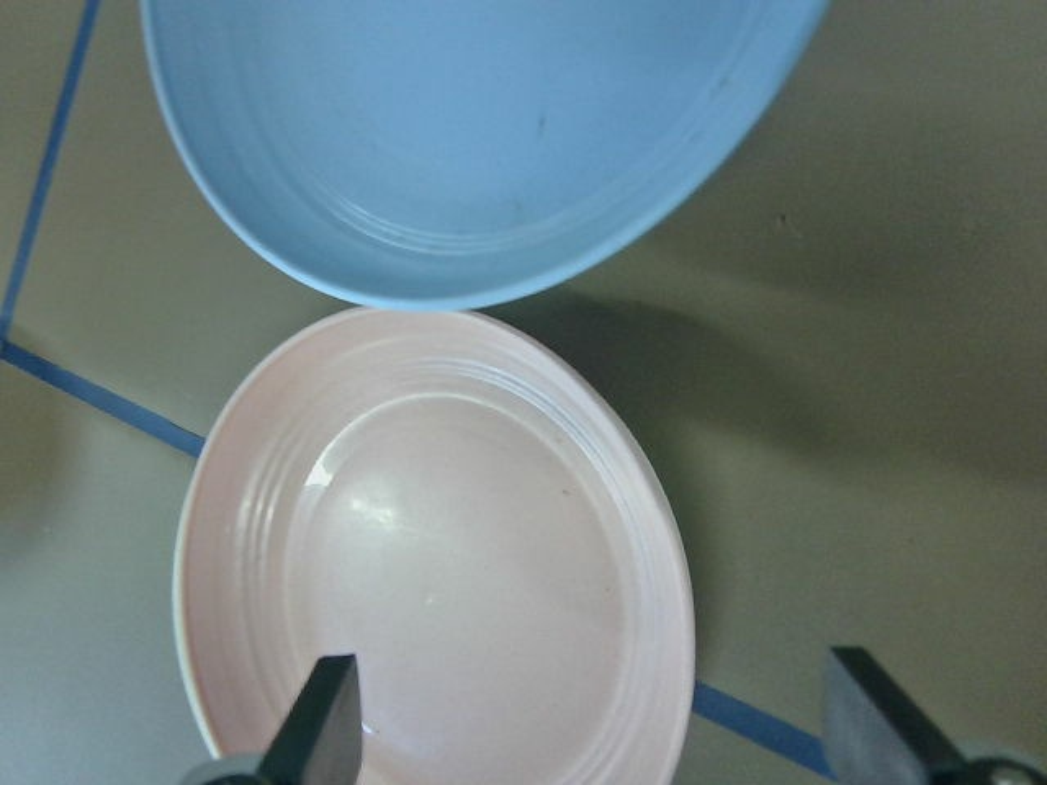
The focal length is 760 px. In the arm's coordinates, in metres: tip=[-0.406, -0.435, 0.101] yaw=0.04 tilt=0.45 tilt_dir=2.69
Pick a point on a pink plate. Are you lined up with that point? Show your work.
Pink plate: pixel (444, 573)
Going straight down, the gripper lands at: (679, 595)
Offset right in the picture ≈ -0.092 m
Offset up in the picture ≈ 0.003 m
Picture right, in the arm's axes = (cos(yaw), sin(yaw)) = (cos(0.04), sin(0.04)) = (0.999, 0.040)
Picture up, in the arm's axes = (-sin(yaw), cos(yaw)) = (-0.040, 0.999)
Move = offset right · picture right + offset up · picture up = -0.092 · (0.999, 0.040) + 0.003 · (-0.040, 0.999) = (-0.092, -0.001) m
Goal = tip + move = (-0.406, -0.435) + (-0.092, -0.001) = (-0.498, -0.436) m
Length of the move = √((-0.092)² + (-0.001)²) = 0.092 m
Lined up (within 0.02 m)? 0.092 ≥ 0.02, so no
